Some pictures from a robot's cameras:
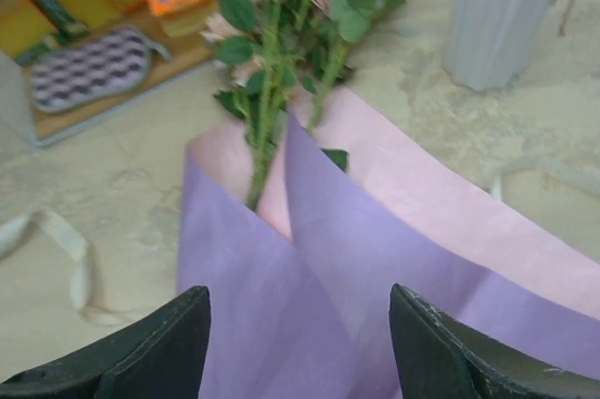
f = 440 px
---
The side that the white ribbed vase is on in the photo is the right.
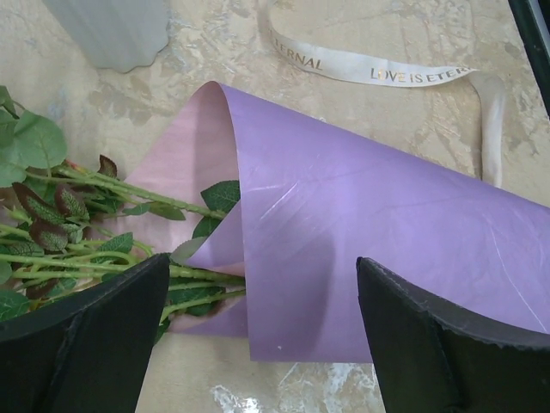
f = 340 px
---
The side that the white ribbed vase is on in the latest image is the left.
